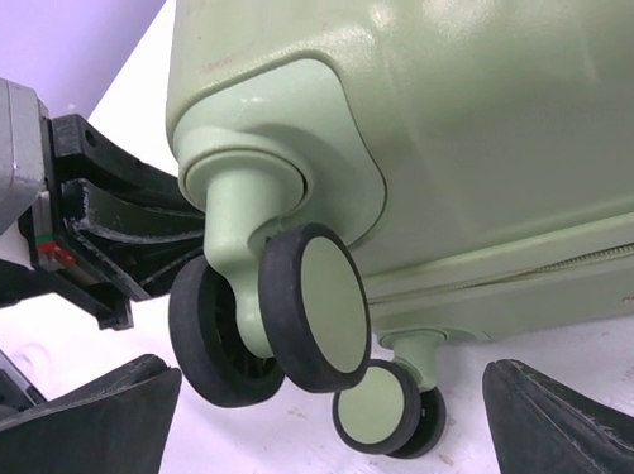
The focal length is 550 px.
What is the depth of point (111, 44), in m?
0.717
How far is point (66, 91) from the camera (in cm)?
70.0
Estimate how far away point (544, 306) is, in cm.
28.4
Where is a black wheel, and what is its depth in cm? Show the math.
Pixel: (377, 407)
Edges: (346, 443), (413, 379)
Apparent size = sqrt((413 - 346)^2 + (443 - 379)^2) = 93 px
Real size: about 5.5 cm
Distance from the camera = focal length * real size / apparent size = 550 * 5.5 / 93 = 32.5 cm
